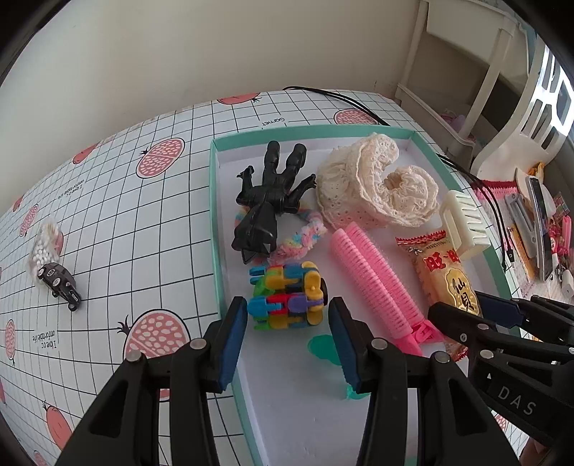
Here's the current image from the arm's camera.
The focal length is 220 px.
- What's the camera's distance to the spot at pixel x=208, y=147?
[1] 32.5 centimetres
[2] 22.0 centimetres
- [2] 22.0 centimetres
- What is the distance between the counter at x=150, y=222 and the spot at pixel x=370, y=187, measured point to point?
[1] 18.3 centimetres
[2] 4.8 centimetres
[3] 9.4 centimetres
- [1] 18.3 centimetres
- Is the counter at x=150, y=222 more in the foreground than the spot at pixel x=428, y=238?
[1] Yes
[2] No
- [2] No
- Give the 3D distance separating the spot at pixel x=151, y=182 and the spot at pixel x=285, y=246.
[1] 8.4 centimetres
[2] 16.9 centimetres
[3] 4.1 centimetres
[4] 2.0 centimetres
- [2] 16.9 centimetres
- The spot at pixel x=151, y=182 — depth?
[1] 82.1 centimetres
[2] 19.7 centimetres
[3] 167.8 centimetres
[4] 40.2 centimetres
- [2] 19.7 centimetres
